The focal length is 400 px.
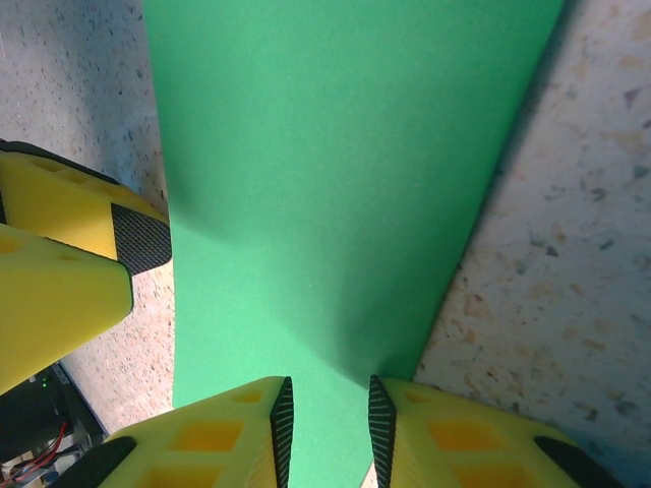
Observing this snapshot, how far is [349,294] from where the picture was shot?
0.091 m

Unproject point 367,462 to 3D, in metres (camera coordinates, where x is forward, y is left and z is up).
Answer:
(0.102, -0.011, -0.055)

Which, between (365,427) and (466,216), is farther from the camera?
(365,427)

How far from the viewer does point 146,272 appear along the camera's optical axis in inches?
7.04

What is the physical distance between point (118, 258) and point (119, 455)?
101 mm

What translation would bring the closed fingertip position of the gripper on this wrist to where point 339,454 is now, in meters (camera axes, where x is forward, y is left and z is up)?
(0.017, -0.002, -0.023)

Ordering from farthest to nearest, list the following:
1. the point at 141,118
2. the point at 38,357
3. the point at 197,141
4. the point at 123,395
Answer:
1. the point at 123,395
2. the point at 141,118
3. the point at 197,141
4. the point at 38,357

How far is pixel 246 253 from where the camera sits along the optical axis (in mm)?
115

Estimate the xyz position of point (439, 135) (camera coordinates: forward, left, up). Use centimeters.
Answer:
(6.7, -1.9, 1.9)

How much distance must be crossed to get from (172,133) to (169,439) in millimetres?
97

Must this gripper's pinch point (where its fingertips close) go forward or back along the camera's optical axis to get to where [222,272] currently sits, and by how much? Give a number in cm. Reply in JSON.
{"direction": "forward", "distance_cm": 3.4}

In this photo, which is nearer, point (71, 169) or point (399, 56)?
point (399, 56)

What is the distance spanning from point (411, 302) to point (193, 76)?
0.086m

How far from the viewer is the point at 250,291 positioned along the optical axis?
119 mm

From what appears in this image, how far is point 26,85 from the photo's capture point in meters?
0.242

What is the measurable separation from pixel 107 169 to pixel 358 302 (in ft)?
0.490

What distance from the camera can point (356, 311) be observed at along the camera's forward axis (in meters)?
0.091

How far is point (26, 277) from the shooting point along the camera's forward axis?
0.277 feet

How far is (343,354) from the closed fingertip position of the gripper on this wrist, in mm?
10

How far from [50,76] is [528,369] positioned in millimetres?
252

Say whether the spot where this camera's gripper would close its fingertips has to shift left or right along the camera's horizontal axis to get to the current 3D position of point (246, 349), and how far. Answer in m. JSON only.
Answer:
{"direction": "left", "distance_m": 0.028}

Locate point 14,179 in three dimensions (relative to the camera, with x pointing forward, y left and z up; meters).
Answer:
(0.132, 0.105, 0.023)

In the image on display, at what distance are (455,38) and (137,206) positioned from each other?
122 mm

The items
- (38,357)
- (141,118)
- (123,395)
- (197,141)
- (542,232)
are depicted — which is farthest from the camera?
(123,395)

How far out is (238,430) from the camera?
2.62 inches

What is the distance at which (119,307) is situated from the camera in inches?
4.08
